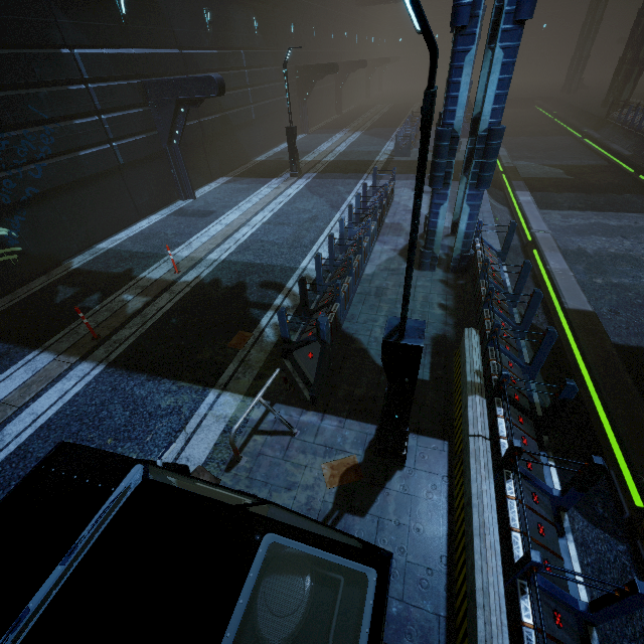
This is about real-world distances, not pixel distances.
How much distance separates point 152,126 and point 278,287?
11.0 meters

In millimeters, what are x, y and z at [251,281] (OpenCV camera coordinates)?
(-2162, -1242, 9812)

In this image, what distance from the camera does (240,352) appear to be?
7.37m

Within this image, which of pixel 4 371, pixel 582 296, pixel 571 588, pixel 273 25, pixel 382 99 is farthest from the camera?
pixel 382 99

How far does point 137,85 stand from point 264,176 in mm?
7219

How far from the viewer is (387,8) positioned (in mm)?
58625

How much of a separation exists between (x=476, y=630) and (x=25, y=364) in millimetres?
9713

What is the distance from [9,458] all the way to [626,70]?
45.6 meters

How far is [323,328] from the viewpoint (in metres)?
5.97

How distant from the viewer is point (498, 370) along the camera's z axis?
5.20 meters

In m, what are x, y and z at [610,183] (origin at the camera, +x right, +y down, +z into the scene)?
(15.58, -7.48, 17.41)

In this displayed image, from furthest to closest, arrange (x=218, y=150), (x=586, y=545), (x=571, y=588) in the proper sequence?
1. (x=218, y=150)
2. (x=586, y=545)
3. (x=571, y=588)

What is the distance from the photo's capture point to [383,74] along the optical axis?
64688mm

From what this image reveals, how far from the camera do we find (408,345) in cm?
366

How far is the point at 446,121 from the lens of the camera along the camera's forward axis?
7.19m

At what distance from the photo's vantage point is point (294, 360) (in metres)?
6.82

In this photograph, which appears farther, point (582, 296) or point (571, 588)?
point (582, 296)

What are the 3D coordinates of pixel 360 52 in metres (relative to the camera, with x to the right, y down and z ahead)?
(5.44, -37.83, 45.25)

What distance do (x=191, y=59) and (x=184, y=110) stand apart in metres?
4.45

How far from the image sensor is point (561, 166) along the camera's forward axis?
66.8ft

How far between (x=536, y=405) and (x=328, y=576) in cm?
504

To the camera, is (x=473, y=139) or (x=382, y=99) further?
(x=382, y=99)

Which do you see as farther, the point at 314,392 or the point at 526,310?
the point at 526,310
